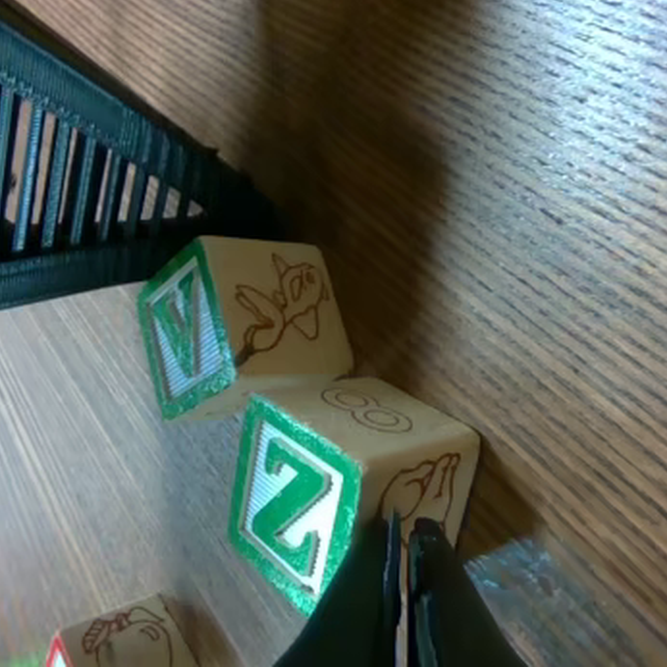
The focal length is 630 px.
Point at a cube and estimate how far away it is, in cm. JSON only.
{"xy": [240, 313], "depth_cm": 11.8}
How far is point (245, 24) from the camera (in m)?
0.15
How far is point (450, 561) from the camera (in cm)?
7.6
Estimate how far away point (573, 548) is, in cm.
10.2
